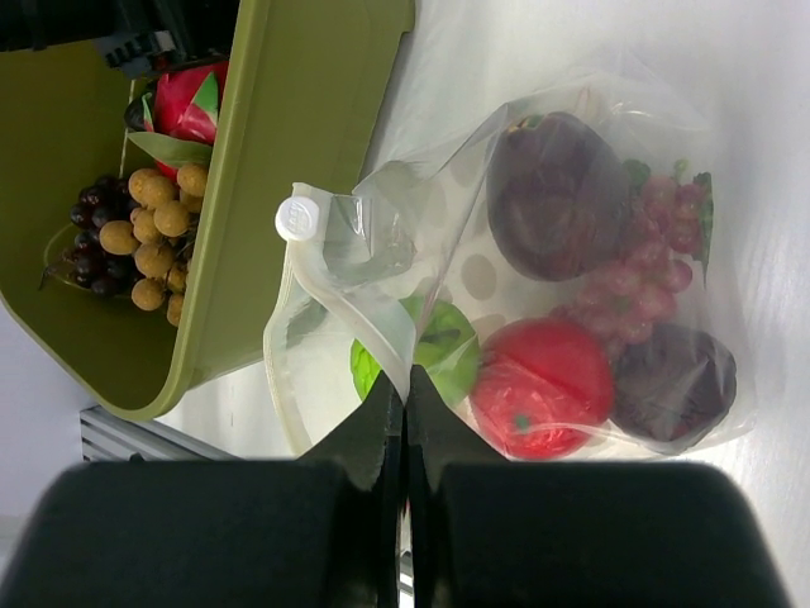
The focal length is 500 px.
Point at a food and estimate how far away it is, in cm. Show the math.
Location: (544, 374)
Edges: (473, 388), (613, 388)
Span in the image = 613 − 473 = 140 px
Actual span ≈ 7.5 cm
Depth = focal length × actual span / span in the image = 500 × 7.5 / 140 = 26.8 cm
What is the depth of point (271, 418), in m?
0.509
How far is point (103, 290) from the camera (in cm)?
42.5
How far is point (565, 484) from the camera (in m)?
0.033
